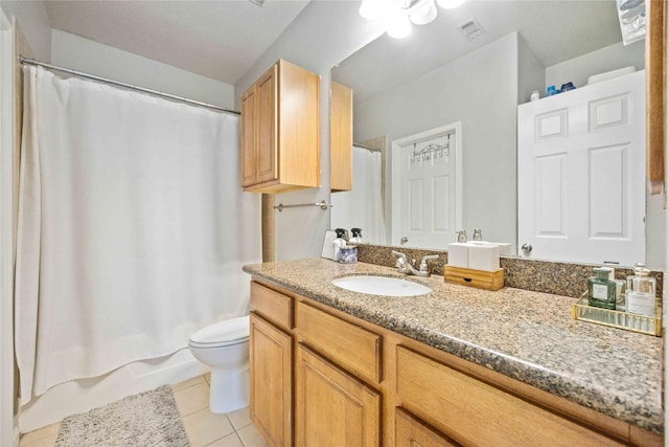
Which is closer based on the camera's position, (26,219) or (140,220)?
(26,219)

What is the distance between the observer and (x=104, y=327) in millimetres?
1728

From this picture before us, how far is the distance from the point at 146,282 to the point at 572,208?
2250 millimetres

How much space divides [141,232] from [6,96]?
88cm

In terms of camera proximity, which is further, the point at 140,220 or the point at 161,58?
the point at 161,58

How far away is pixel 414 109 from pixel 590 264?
0.89 meters

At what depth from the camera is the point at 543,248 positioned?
36.6 inches

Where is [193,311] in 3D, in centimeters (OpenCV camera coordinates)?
(-102, 64, 204)

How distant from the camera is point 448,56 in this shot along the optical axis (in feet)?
3.87

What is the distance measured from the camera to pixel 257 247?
7.59 ft

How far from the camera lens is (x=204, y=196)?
6.84ft

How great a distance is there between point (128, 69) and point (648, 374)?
3.12 metres

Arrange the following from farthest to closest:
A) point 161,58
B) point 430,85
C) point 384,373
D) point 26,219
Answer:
point 161,58 > point 26,219 > point 430,85 > point 384,373

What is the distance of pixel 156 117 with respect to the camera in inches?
75.4

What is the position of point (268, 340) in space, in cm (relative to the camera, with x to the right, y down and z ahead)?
(-29, 51, 122)

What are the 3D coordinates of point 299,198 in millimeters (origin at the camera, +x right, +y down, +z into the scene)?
(-244, -175, 1959)

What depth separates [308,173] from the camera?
1.71 m

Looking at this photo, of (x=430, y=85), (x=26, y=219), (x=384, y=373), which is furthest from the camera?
(x=26, y=219)

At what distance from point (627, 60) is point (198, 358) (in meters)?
2.17

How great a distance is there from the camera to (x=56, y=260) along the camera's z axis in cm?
159

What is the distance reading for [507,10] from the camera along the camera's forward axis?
3.38 feet

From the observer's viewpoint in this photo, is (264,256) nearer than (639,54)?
No

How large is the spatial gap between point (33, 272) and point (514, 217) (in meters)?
2.31
